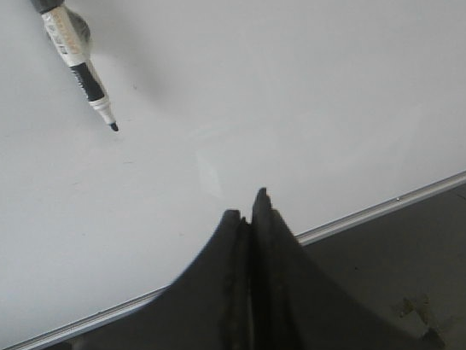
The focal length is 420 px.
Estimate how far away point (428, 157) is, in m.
0.468
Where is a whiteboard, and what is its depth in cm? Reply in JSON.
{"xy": [321, 86], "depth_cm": 38.9}
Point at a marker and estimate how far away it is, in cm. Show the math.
Location: (69, 43)
Opposite edges: (56, 49), (90, 30)
Size in the image = sqrt((90 - 56)^2 + (49 - 30)^2) = 39 px
Actual size: about 2.9 cm
Depth = focal length * actual size / size in the image = 420 * 2.9 / 39 = 31.2 cm
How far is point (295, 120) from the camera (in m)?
0.398
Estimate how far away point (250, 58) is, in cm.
35.7
